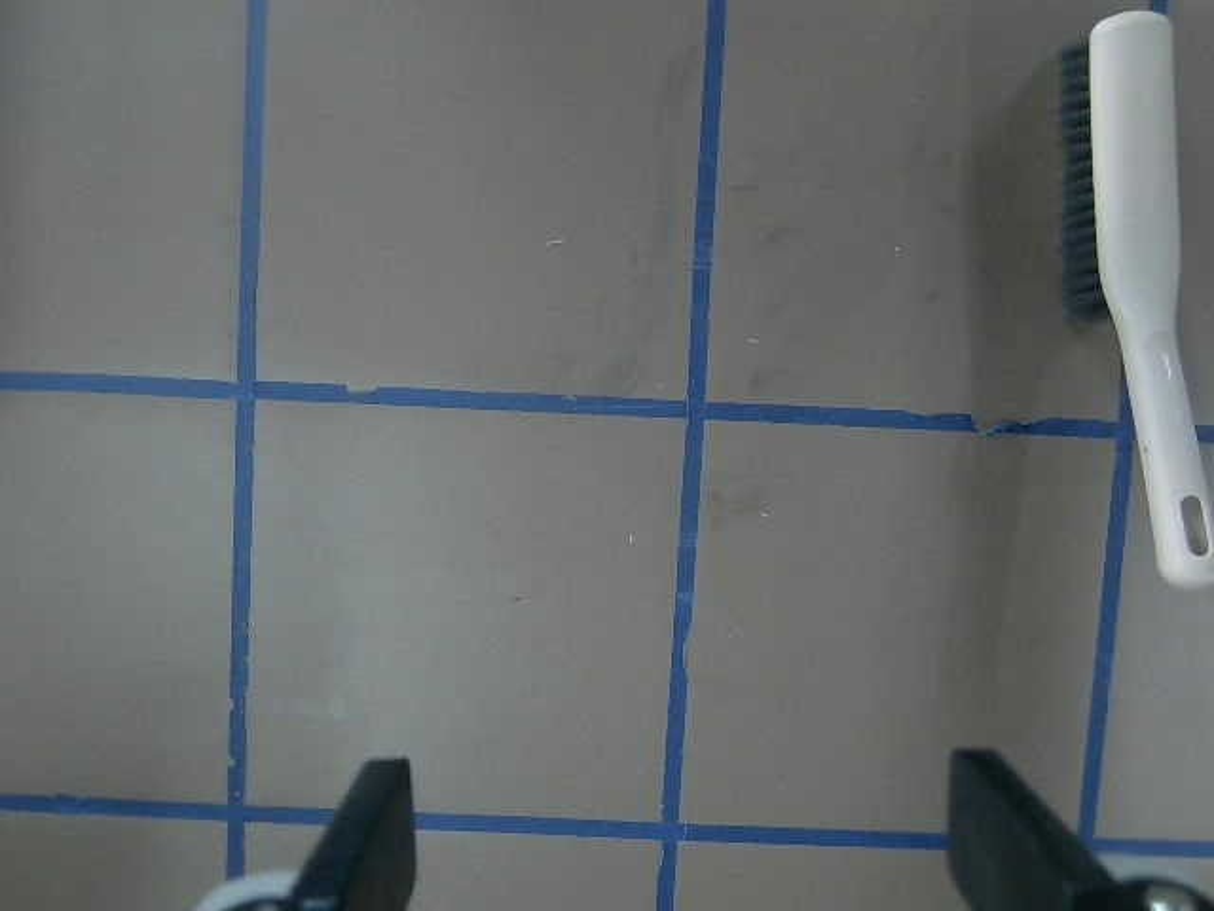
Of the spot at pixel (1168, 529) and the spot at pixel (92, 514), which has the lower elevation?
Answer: The one that's lower is the spot at pixel (92, 514).
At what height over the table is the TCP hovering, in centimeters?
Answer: The tool tip's height over the table is 32.4 centimetres.
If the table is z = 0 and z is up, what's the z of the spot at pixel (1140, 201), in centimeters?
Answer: Measured up from the table, the spot at pixel (1140, 201) is at 5.2 centimetres.
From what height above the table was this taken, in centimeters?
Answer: The lens's height over the table is 48.0 centimetres.
